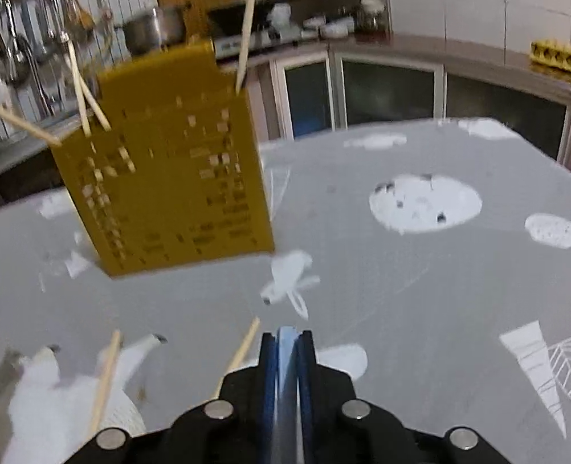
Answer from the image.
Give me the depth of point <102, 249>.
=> I'd estimate 26.9 centimetres.
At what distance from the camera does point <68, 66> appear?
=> Maybe 117.8 centimetres.
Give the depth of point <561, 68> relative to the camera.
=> 89.0 centimetres or so.
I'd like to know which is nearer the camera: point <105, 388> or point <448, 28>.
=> It's point <105, 388>.
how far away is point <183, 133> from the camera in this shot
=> Looks like 22.5 centimetres.
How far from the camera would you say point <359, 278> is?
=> 24.7 centimetres, roughly.
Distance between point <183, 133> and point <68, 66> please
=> I get 144.2 centimetres.
